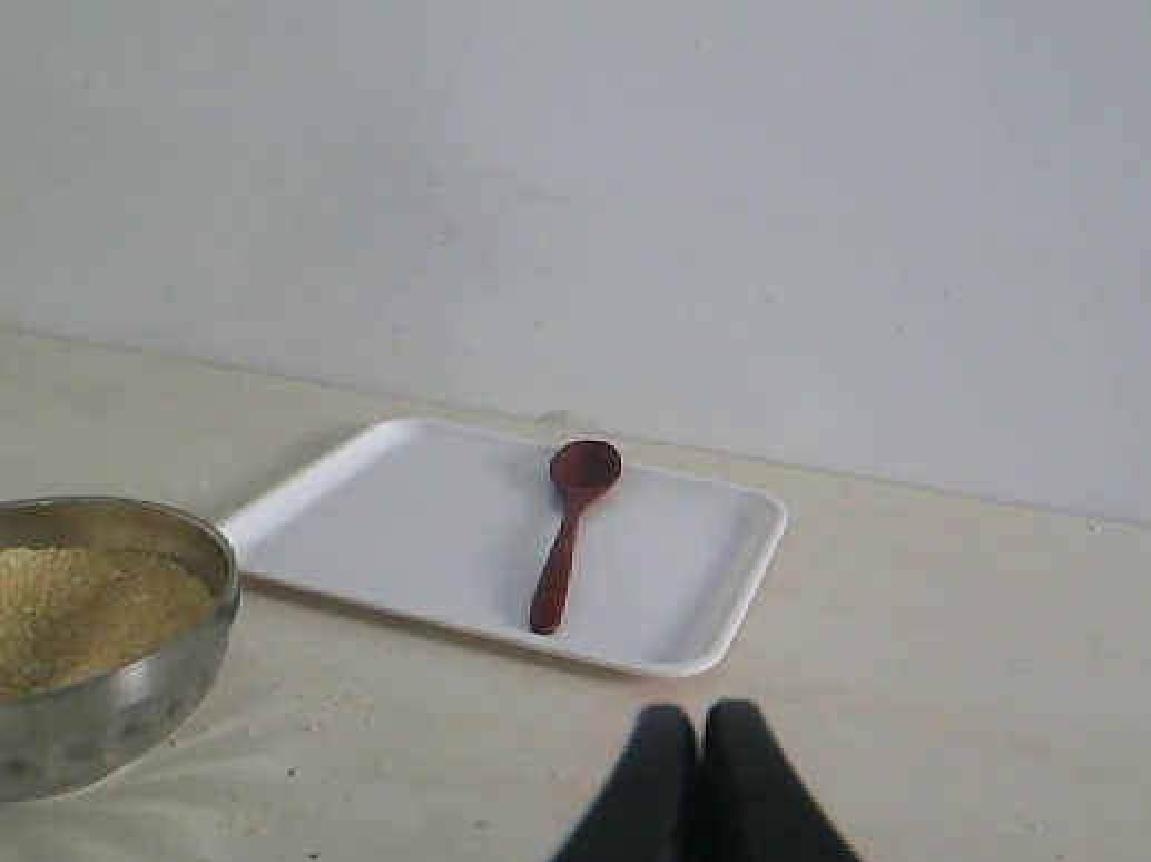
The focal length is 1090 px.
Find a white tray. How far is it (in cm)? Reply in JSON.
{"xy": [424, 522], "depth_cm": 59.1}
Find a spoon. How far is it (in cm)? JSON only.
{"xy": [586, 466], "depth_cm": 64.7}
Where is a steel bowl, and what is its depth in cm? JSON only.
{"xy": [67, 736], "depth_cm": 35.3}
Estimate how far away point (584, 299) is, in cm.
68.9
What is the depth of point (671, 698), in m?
0.478
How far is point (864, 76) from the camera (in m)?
0.593
